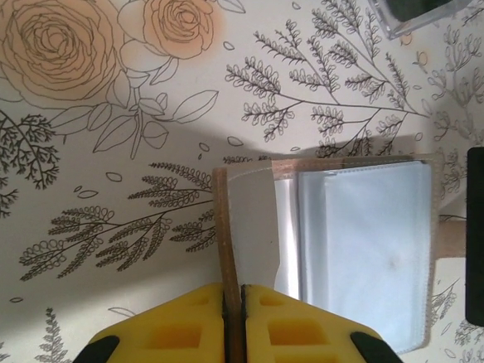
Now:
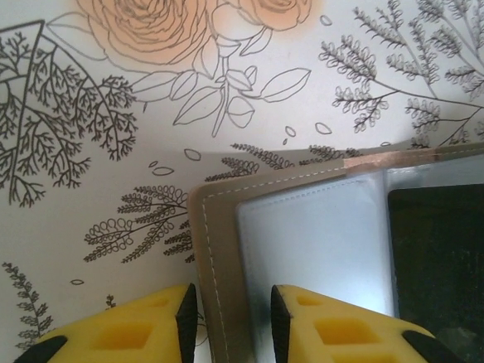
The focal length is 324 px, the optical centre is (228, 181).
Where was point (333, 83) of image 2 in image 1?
[241, 100]
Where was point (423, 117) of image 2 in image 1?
[328, 121]
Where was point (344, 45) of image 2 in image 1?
[248, 65]
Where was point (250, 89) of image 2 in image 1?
[163, 113]
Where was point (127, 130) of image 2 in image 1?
[49, 161]
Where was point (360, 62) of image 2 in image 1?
[265, 79]
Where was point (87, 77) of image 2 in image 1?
[6, 118]
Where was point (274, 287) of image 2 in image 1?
on the gripper
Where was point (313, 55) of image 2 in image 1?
[220, 78]
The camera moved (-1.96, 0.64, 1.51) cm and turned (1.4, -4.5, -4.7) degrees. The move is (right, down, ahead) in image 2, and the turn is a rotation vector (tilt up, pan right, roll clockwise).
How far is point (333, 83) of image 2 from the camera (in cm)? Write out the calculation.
Match in image 1: (241, 100)
Lens distortion: small
Corrected for the turn = (241, 100) rotated by (-1.4, 4.5, 4.7) degrees = (273, 110)
Parallax in x = 273 − 333 = -60 px
Pixels from centre = 273 − 228 = 45 px
Depth = (focal length × move right − pixels from centre × move ahead) ÷ parallax = (324 × (-1.96) − 45 × 1.51) ÷ (-60) = (-635.04 − 67.95) ÷ (-60) = -702.99 ÷ (-60) = 11.7 cm
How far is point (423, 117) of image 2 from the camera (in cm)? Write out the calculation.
Match in image 1: (328, 121)
Lens distortion: small
Corrected for the turn = (328, 121) rotated by (-1.4, 4.5, 4.7) degrees = (361, 137)
Parallax in x = 361 − 423 = -62 px
Pixels from centre = 361 − 228 = 133 px
Depth = (focal length × move right − pixels from centre × move ahead) ÷ parallax = (324 × (-1.96) − 133 × 1.51) ÷ (-62) = (-635.04 − 200.83) ÷ (-62) = -835.87 ÷ (-62) = 13.5 cm
